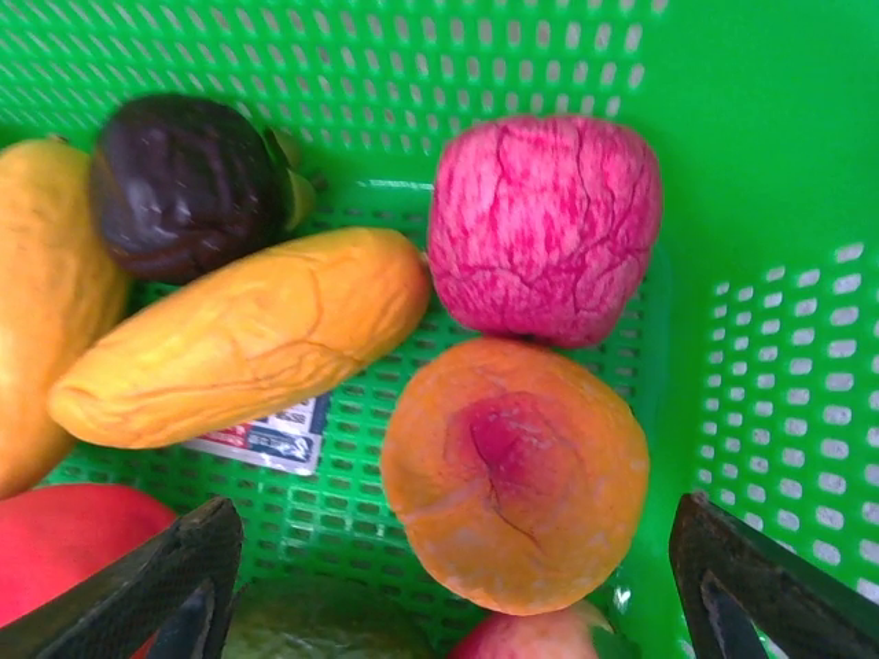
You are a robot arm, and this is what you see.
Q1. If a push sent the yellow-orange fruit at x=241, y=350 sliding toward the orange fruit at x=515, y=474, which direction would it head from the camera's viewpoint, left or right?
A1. Right.

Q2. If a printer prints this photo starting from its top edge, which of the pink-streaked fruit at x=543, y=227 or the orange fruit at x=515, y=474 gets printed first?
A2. The pink-streaked fruit.

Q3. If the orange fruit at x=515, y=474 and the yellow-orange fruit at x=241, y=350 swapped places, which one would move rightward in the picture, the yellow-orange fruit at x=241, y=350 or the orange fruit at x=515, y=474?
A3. The yellow-orange fruit.

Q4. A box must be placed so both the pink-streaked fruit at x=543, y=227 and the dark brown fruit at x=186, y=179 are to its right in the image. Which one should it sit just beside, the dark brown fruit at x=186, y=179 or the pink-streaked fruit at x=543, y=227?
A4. The dark brown fruit.

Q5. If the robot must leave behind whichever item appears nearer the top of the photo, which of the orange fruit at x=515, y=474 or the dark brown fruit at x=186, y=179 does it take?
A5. The orange fruit.

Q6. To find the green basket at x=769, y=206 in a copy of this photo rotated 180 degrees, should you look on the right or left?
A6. Left.

